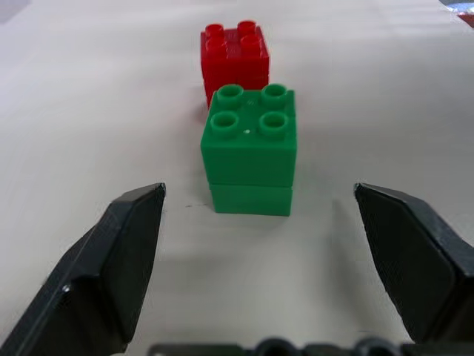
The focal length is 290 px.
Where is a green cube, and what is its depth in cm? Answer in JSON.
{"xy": [249, 136], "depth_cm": 9.2}
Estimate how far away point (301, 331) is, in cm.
8.5
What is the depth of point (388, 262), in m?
0.08
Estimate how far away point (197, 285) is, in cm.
9.5
